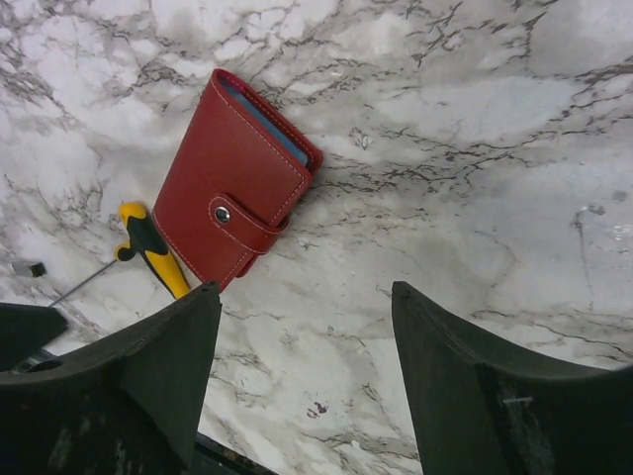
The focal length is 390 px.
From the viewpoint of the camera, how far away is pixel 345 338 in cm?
23.5

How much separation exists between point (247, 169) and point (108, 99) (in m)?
0.14

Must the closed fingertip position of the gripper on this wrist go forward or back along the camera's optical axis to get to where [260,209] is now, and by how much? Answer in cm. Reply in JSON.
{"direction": "forward", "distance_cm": 5.3}

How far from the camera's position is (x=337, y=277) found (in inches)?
8.72

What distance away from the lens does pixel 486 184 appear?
0.17 meters

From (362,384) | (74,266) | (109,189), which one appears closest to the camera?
(362,384)

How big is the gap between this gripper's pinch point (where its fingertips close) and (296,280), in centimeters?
8.9

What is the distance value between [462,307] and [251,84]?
6.22 inches

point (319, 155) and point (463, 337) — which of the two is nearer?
point (463, 337)

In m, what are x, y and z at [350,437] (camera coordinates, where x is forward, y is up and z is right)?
(0.263, -0.135, 0.021)

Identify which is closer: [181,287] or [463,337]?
[463,337]

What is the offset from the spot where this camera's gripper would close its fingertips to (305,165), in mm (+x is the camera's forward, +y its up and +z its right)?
(40, 56, -1)

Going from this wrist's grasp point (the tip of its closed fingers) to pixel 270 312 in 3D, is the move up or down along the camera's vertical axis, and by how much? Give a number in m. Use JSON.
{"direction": "down", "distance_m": 0.028}

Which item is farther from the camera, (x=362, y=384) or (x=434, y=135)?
(x=362, y=384)

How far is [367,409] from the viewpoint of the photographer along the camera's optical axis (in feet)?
0.81

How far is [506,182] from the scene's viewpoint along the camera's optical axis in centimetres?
16.3

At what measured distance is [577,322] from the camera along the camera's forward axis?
16.8 centimetres

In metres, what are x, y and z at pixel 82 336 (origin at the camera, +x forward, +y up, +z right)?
(0.408, -0.103, -0.252)

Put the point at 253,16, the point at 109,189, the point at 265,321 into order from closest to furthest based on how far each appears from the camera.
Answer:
the point at 253,16 < the point at 265,321 < the point at 109,189

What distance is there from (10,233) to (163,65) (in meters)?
0.31

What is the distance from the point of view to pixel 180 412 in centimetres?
10.6

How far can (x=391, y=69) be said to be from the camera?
16.9cm

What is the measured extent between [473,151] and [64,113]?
0.29 meters

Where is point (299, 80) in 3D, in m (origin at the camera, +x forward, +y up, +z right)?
(0.191, 0.079, -0.010)

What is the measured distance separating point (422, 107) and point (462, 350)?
0.394ft

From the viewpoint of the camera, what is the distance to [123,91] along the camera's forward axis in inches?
9.92

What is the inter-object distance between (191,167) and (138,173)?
0.08m
